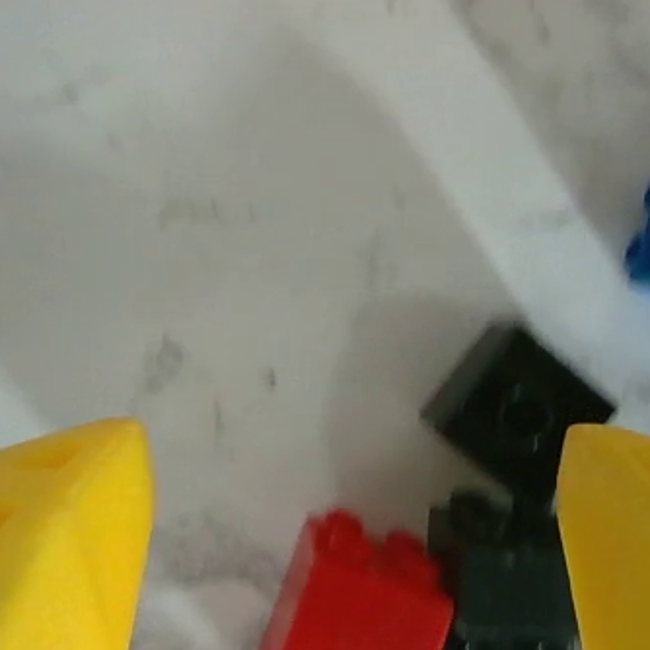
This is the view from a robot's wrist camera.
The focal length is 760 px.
> gripper to the red brick near (353, 617) move?? left right up down fwd back
[inches] Roughly is fine. Digits only. Use signs: + is left and up and forward.
[0, -3, 1]
> Tell the distance of the fingers tips to the small black brick near (518, 403). [inches] Roughly is fine. Digits only.
3
